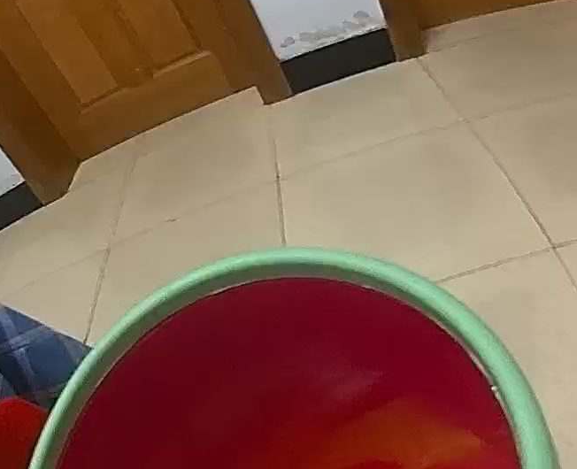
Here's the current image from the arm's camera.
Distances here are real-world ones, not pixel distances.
> Work out how far the spot at pixel (223, 365) is from the spot at pixel (139, 380).
about 0.048 metres
> Along the camera's optical axis, how much farther is the spot at pixel (395, 171) than the spot at pixel (2, 453)?
about 0.909 metres
> Checking: how far is the spot at pixel (241, 263) from the spot at pixel (559, 43)?
about 1.630 metres
